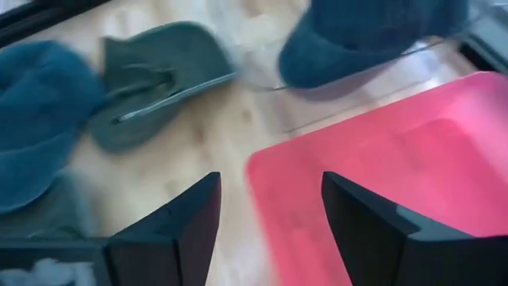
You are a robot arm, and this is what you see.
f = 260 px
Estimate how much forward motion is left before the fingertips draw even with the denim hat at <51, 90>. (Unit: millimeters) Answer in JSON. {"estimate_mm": 235}
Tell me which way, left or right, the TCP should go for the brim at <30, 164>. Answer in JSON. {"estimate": "left"}
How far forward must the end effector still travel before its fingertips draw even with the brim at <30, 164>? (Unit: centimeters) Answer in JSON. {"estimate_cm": 20}
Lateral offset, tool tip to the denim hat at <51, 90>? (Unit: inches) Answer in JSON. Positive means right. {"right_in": -11}
